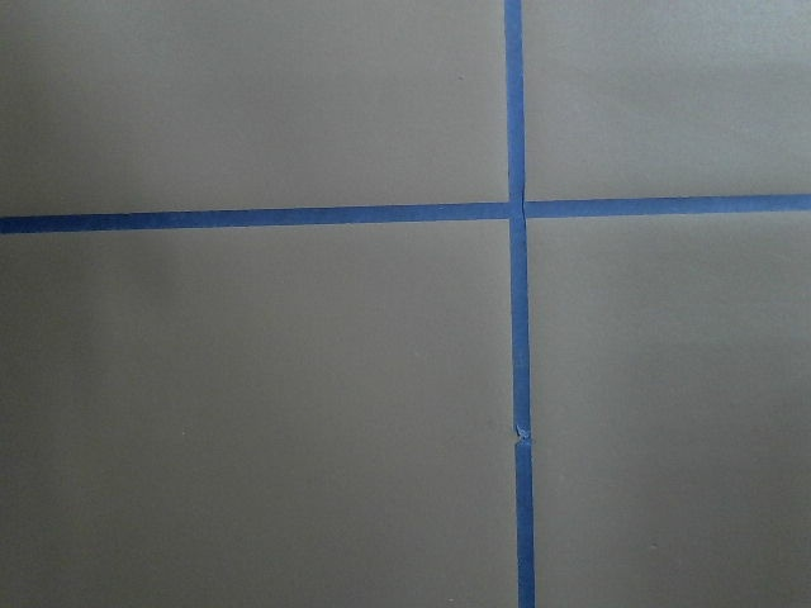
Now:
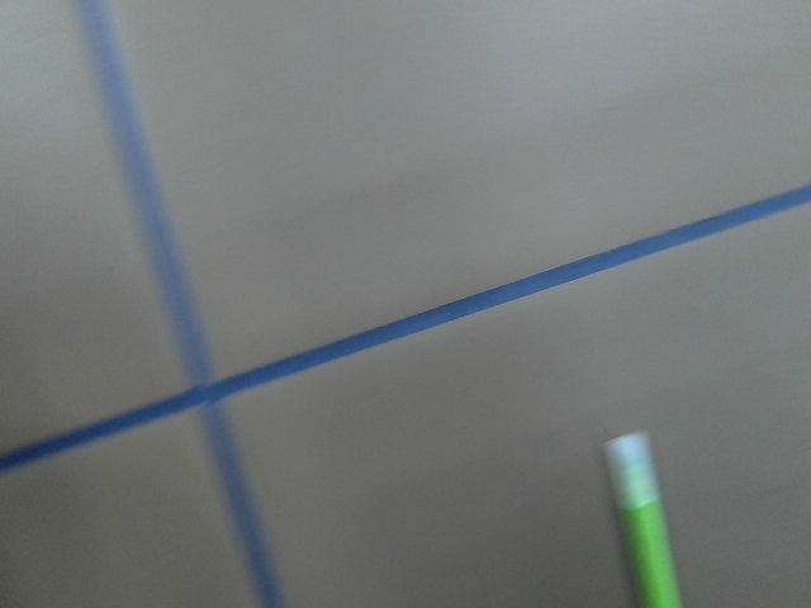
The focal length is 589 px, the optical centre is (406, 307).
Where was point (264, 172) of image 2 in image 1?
[623, 23]
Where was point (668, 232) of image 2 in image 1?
out of view
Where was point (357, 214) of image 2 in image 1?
[698, 86]
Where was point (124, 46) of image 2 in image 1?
out of view
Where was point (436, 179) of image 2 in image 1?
[779, 75]
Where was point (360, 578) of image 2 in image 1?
[598, 426]
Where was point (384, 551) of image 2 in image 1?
[628, 407]
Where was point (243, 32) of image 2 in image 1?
out of view
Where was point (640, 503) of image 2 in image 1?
out of view
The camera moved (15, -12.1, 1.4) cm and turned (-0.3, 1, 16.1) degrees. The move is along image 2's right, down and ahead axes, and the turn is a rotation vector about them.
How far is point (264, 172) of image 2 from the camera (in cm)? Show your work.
Match in image 1: (623, 23)
Lens distortion: small
With the camera's turn undone = (623, 23) rotated by (0.3, -1, -16.1) degrees = (525, -27)
Disparity in x = 525 - 264 = 261 px
Pixels from centre = 525 - 406 = 119 px
Depth = (focal length × move right - pixels from centre × move ahead) / disparity = (589 × 15 - 119 × 1.4) / 261 = (8835 - 166.6) / 261 = 8668.4 / 261 = 33.2 cm
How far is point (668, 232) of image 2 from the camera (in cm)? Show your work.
Match in image 1: out of view, so can't triangulate
Estimated depth ≈ 33.9 cm
